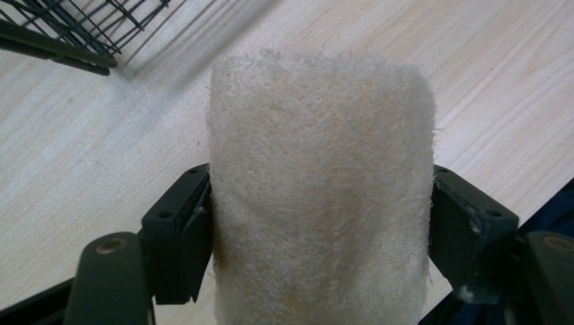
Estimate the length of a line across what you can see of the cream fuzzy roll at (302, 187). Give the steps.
Real size: about 5.8 cm
Endpoints: (213, 187), (431, 187)
Apparent size = 431 - 213 = 218 px
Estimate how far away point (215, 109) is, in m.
0.073
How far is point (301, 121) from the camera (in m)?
0.066
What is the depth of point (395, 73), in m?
0.068
